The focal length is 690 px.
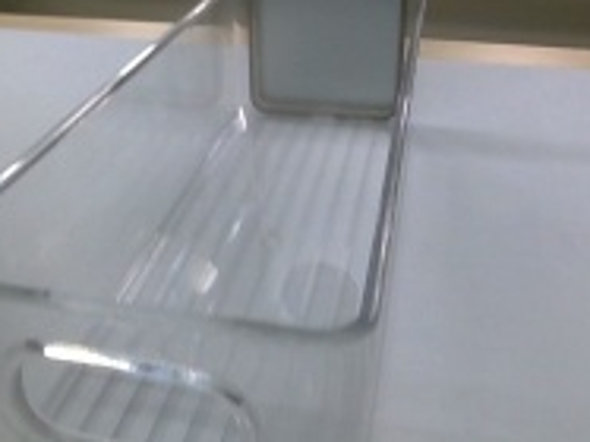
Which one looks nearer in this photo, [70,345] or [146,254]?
[70,345]

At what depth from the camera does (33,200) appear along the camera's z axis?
18.3cm

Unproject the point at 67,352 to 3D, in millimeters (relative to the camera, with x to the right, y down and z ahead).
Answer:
(-47, 27, 139)

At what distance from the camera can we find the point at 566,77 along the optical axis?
1.369ft

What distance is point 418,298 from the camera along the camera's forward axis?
0.25 m

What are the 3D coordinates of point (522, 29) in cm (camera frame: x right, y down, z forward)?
(49.0, -41.7, 151.3)

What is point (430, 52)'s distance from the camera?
50.6 centimetres

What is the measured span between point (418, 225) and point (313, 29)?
0.395 feet

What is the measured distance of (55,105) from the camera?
39.1cm

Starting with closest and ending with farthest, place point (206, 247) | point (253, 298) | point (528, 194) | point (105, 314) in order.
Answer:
point (105, 314), point (253, 298), point (206, 247), point (528, 194)

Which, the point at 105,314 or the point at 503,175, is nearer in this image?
the point at 105,314

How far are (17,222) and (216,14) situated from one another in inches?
7.01

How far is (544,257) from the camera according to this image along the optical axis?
27.0cm

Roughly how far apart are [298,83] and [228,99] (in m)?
0.04

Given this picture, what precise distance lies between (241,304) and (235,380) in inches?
4.48

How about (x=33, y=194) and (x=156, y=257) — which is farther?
(x=156, y=257)

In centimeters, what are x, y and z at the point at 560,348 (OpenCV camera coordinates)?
(8.4, 4.0, 23.1)

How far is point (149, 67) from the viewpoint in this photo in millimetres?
250

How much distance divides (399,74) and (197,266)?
15.6 cm

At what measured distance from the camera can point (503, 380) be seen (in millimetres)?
221

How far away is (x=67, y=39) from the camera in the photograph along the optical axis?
19.19 inches

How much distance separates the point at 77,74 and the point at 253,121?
0.14 meters

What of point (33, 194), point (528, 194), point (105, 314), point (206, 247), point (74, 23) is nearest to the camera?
point (105, 314)
